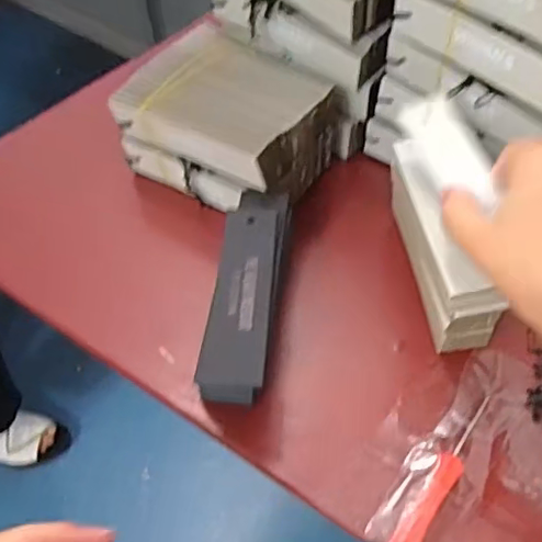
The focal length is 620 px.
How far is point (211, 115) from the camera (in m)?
0.419
